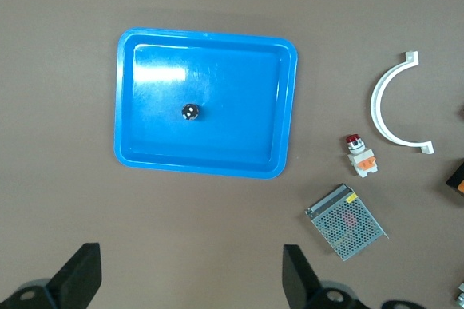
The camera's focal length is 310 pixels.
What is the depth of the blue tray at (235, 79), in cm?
58.5
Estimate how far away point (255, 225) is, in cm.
64.2
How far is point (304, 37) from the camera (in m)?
0.584
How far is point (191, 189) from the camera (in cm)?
63.5
